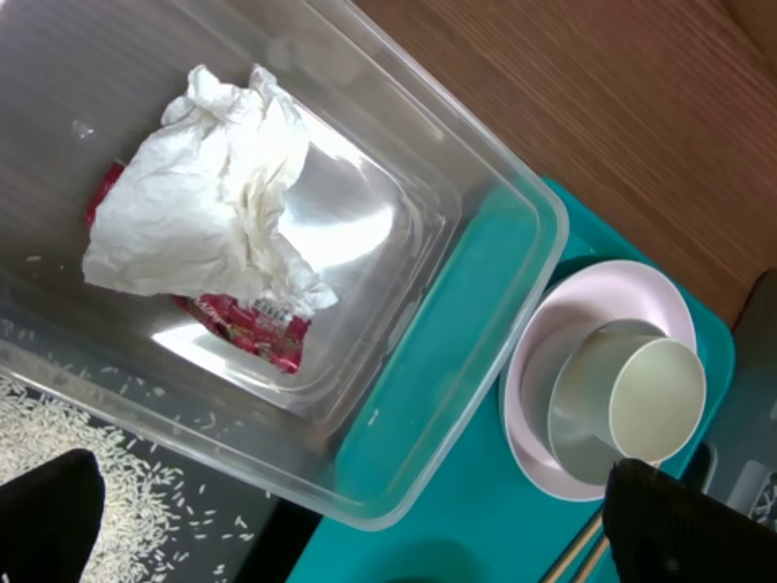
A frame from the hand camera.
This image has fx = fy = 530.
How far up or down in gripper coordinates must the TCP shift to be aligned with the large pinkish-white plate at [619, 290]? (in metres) down by 0.101
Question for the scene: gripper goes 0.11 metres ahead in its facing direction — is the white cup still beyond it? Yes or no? Yes.
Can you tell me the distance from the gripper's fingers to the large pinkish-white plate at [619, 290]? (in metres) 0.364
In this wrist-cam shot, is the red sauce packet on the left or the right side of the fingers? left
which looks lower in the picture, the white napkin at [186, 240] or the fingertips The fingertips.
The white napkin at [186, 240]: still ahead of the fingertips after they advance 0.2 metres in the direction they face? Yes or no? No.
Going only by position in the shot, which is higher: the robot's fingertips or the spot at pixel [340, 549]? The robot's fingertips.
